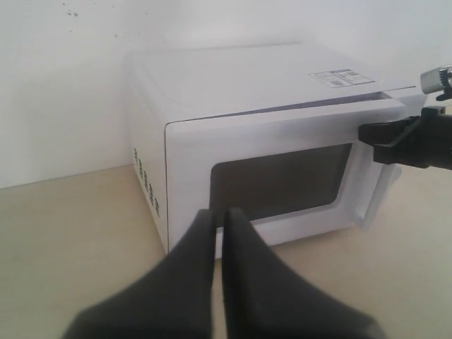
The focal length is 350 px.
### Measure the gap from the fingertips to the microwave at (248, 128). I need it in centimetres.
32.1 centimeters.

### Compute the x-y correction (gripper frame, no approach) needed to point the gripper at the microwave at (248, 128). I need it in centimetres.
Right 2.9 centimeters / down 5.1 centimeters.

